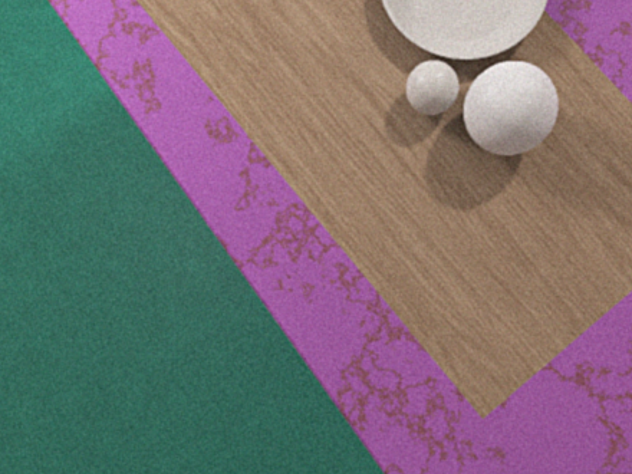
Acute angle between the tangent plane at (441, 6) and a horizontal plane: 0 degrees
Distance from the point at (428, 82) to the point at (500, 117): 6 cm
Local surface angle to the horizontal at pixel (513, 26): 35 degrees
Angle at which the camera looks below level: 80 degrees
